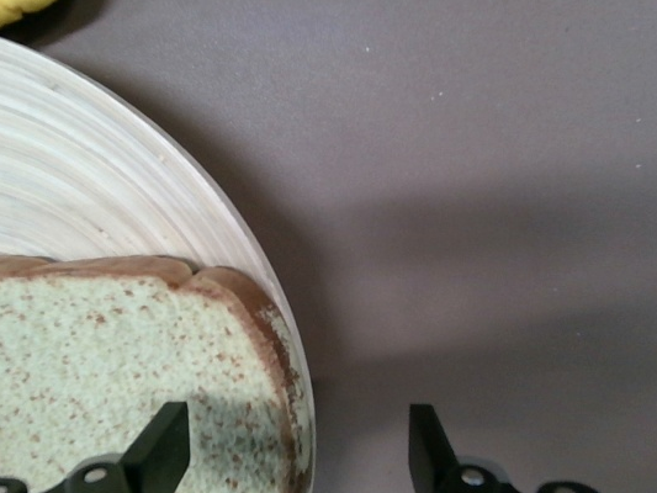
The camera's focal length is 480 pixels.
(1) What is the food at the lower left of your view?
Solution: A slice of bread
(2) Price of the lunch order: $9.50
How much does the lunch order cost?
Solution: $9.50
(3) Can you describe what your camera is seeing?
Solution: A slice of bread rests on a round, pale plate on a gray-brown surface, with two black gripper fingers at the bottom and a bit of something yellow in the top-left corner.
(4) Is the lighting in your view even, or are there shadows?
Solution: There are shadows, with soft dark patches falling across the surface.
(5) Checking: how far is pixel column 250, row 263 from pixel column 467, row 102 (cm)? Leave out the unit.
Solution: 10.1
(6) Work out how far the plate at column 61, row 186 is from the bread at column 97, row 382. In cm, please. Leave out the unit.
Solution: 7.4
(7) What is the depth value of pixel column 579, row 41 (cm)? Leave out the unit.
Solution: 17.2
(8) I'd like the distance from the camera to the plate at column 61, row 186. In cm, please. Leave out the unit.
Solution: 17.9
